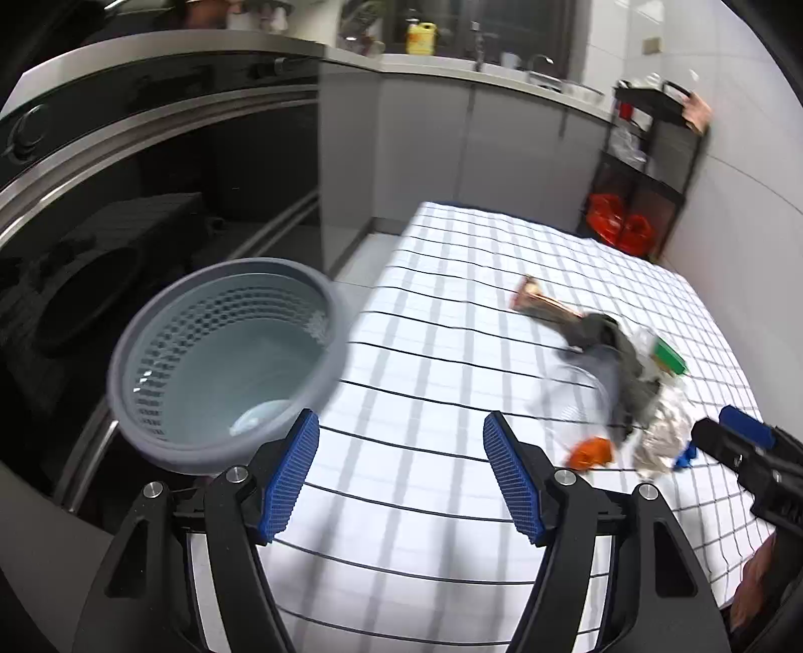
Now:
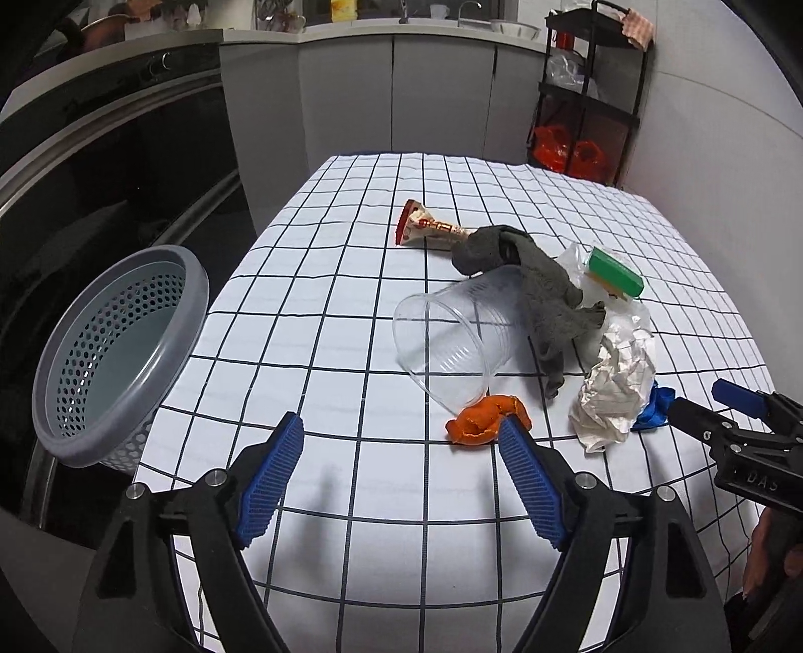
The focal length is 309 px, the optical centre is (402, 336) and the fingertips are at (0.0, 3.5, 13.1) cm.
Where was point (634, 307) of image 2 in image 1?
[676, 381]
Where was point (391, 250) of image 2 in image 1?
[508, 314]
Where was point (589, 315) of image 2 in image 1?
[651, 386]
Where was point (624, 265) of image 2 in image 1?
[671, 348]
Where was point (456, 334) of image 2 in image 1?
[566, 391]
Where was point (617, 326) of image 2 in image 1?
[666, 395]
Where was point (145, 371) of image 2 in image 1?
[299, 392]
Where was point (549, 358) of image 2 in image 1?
[631, 415]
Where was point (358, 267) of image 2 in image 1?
[484, 325]
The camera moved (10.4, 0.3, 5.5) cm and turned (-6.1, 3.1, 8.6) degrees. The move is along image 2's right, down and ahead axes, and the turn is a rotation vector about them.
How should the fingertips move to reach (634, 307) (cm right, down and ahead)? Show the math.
Match in image 1: (676, 381)
Lens distortion: too large to triangulate
Depth ≈ 19.6 cm
Right of the camera ≈ 18.7 cm
Down from the camera ≈ -2.4 cm
From the fingertips = (right, down, depth) − fingertips = (18.7, -2.4, 19.6) − (0.0, 3.5, 13.1) = (18.7, -5.9, 6.5) cm
If I closed now, would that point be between the fingertips? no
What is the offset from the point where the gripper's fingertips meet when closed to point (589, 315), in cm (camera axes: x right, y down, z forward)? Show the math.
Match in image 1: (651, 386)
Lens distortion: too large to triangulate
Depth ≈ 18.4 cm
Right of the camera ≈ 12.9 cm
Down from the camera ≈ -1.5 cm
From the fingertips = (right, down, depth) − fingertips = (12.9, -1.5, 18.4) − (0.0, 3.5, 13.1) = (12.9, -5.0, 5.3) cm
If I closed now, would that point be between the fingertips? no
